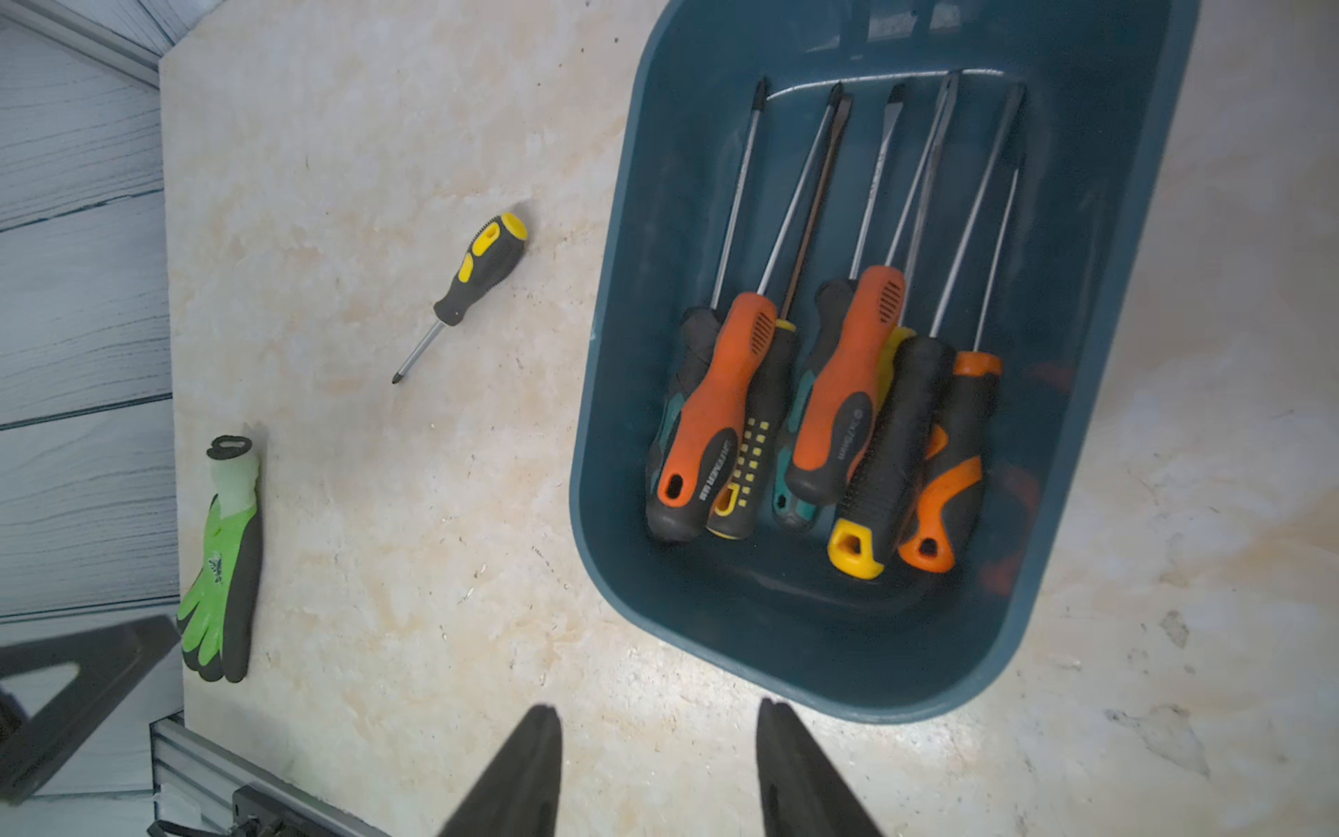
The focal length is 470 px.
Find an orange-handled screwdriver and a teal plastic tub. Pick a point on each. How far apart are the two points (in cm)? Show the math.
Orange-handled screwdriver: pixel (708, 428), depth: about 19.1 cm
Teal plastic tub: pixel (886, 649), depth: about 18.2 cm
Gap in the image plane: about 10.5 cm
Depth gap = 19.1 - 18.2 = 0.9 cm
Distance = sqrt(gap in the image plane^2 + depth gap^2) = sqrt(10.5^2 + 0.9^2) = 10.5 cm
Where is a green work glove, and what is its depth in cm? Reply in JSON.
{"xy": [216, 608], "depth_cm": 45.2}
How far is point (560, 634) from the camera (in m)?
0.291
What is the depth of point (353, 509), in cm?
38.2
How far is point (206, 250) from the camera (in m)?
0.478
